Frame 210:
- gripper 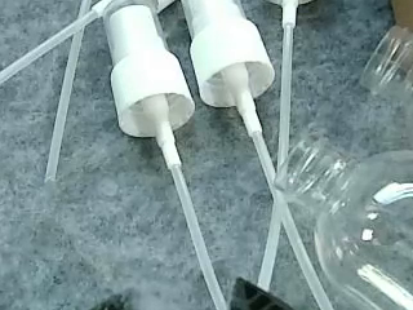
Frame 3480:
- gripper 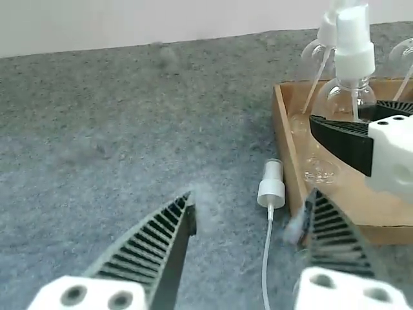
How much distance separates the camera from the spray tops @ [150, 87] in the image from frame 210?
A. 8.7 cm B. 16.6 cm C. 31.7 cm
B. 16.6 cm
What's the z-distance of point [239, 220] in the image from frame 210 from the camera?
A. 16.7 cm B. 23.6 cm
A. 16.7 cm
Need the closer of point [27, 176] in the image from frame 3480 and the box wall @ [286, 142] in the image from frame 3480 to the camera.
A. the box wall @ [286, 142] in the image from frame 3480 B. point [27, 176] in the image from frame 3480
A. the box wall @ [286, 142] in the image from frame 3480
